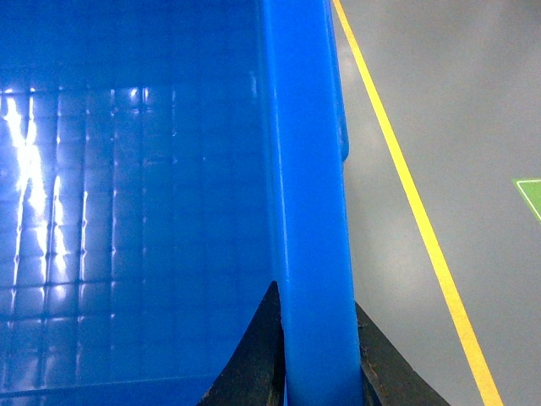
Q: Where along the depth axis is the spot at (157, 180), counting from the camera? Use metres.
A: 0.242
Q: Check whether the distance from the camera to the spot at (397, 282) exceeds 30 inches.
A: yep
